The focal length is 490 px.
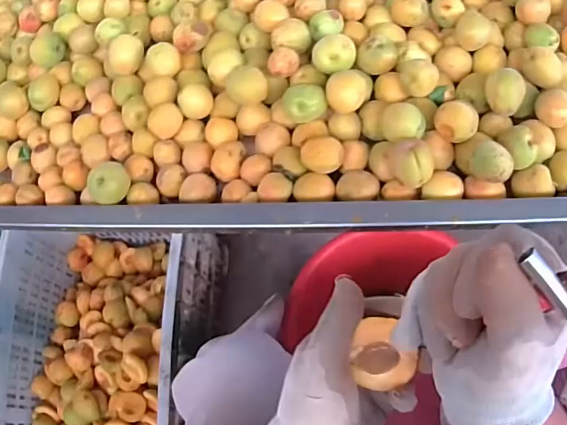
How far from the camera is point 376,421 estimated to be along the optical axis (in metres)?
0.306

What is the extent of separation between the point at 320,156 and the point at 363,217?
0.078m

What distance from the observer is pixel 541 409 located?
0.206 m

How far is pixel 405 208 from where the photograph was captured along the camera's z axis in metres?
0.470

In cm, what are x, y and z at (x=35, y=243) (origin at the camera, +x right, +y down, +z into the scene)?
(-46.9, 6.0, 83.6)

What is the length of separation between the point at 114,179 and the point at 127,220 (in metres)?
0.055

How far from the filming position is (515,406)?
7.73 inches

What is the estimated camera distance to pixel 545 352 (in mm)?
181

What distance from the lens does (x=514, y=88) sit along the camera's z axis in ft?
1.556

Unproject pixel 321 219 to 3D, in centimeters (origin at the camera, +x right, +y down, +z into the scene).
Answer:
(3.7, 0.7, 47.8)

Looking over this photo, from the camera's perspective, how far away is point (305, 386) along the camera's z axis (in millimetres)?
280

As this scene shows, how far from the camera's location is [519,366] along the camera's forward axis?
18.0 centimetres

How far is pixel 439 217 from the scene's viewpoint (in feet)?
1.504

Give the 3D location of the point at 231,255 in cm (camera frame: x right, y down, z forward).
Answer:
(-10.2, 8.5, 96.4)
